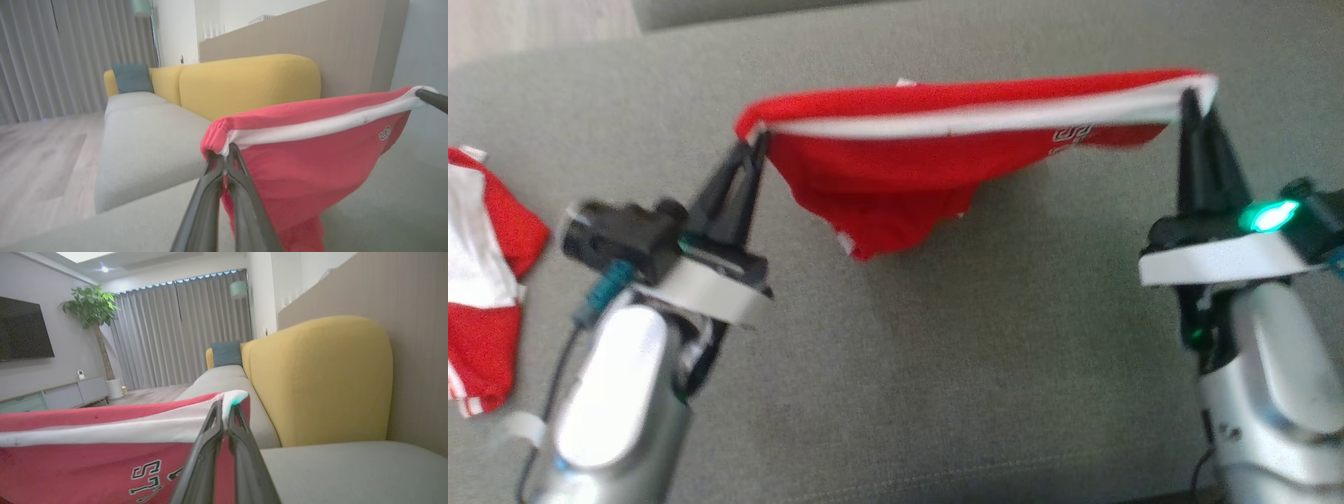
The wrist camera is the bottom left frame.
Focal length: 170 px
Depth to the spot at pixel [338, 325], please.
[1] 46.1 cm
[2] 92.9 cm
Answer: [1]
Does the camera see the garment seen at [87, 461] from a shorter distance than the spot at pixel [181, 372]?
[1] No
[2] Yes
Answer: [2]
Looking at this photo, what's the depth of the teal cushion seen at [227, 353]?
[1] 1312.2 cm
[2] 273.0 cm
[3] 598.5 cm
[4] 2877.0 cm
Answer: [2]
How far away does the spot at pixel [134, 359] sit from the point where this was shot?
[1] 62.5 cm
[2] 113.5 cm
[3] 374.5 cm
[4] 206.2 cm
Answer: [3]
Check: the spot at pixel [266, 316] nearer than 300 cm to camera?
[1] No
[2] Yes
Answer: [2]
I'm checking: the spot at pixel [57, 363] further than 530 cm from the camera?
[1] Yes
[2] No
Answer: [2]
